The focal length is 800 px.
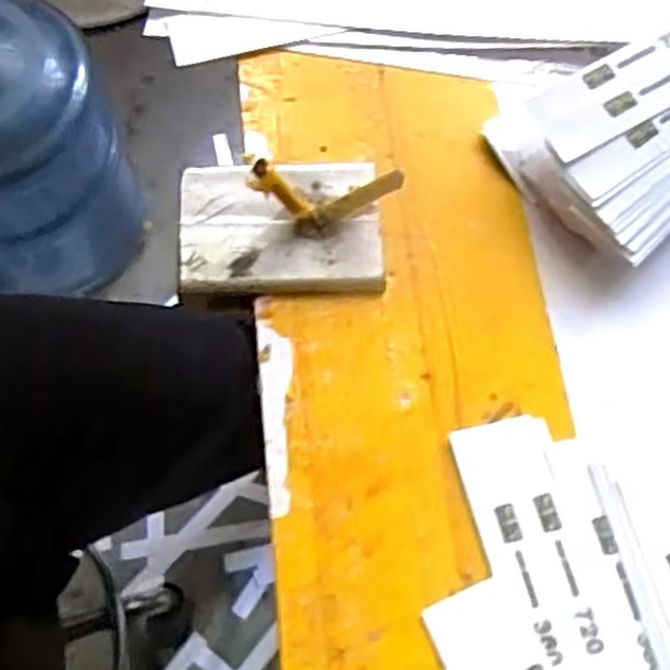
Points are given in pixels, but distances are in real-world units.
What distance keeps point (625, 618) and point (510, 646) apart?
4.1 cm

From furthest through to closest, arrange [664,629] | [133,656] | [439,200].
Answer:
[133,656], [439,200], [664,629]

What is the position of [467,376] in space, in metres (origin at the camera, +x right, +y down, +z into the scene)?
(0.050, 0.014, 0.309)

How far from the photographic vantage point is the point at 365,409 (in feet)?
0.993

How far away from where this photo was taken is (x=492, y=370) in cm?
31.0

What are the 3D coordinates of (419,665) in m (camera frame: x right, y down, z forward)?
(0.027, 0.105, 0.278)

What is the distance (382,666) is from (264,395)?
9.7 cm

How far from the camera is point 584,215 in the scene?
31.5 centimetres

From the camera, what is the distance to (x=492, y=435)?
0.301 m

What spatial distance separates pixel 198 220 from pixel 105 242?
0.709m

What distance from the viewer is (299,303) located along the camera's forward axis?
313 millimetres

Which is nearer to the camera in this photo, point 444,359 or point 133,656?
point 444,359

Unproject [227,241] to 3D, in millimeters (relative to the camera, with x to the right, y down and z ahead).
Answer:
(-43, -38, 315)

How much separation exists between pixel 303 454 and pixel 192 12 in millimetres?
211

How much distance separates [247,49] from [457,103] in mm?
99

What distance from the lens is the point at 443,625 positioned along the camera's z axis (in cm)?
28.1

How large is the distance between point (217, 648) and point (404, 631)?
0.740m

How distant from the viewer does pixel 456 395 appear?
306 mm

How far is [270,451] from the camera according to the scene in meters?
0.296

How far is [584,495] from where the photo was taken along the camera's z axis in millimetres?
296

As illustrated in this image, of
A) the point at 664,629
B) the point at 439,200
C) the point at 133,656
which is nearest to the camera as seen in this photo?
the point at 664,629

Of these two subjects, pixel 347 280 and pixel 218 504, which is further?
pixel 218 504
